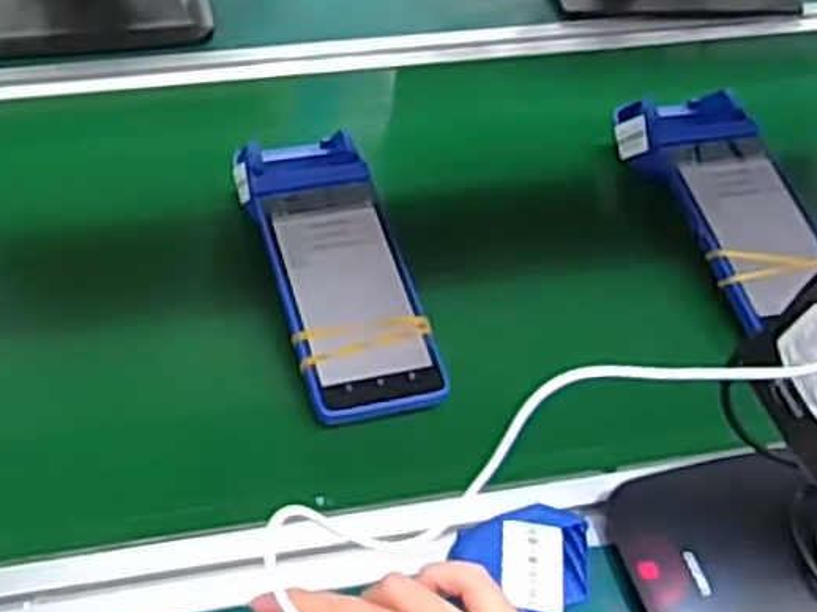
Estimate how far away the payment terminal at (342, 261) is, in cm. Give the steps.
Edge pixels: (294, 145), (391, 416)
Actual size ~ 18.5 cm
Size in the image = sqrt((391 - 294)**2 + (416 - 145)**2) = 288 px
Focal length ~ 1000 px
Distance from the camera = focal length * actual size / size in the image = 1000 * 18.5 / 288 = 64.2 cm
